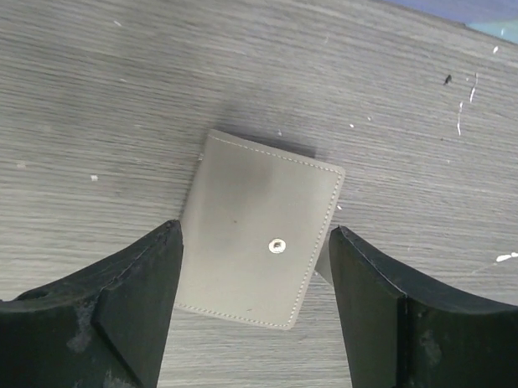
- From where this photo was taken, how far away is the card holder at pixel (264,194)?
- 20 cm.
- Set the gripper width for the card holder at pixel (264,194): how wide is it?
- 8 cm.
